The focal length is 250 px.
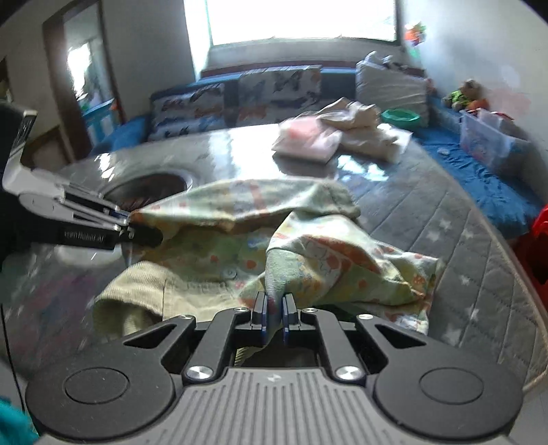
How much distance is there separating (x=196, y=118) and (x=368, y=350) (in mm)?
2039

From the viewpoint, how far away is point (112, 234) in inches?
6.29

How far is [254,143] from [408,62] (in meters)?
2.639

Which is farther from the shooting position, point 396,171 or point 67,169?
point 67,169

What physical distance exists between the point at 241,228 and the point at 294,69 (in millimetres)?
1881

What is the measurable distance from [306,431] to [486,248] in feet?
1.219

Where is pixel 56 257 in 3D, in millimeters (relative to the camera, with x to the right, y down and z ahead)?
(-382, 36, 326)

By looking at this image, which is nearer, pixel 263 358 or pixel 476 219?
pixel 263 358

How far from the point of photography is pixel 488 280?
227mm

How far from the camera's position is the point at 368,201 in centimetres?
36.1

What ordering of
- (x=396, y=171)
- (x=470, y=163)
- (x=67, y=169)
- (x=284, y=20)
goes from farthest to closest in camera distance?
1. (x=284, y=20)
2. (x=470, y=163)
3. (x=67, y=169)
4. (x=396, y=171)

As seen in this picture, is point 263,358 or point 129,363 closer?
point 129,363

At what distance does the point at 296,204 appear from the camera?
0.209m

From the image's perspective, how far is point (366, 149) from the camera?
0.479 m

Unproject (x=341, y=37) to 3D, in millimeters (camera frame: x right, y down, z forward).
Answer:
(732, -2161, 2068)

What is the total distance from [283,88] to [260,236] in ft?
6.005

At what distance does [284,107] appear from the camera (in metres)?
1.733

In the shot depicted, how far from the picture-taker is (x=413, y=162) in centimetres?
45.5

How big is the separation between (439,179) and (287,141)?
30.7 centimetres

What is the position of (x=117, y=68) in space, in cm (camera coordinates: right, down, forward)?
(-145.2, -156.5, 165.1)

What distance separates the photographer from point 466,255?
261 millimetres

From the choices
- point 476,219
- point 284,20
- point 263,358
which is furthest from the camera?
point 284,20

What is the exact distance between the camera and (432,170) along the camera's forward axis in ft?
1.410
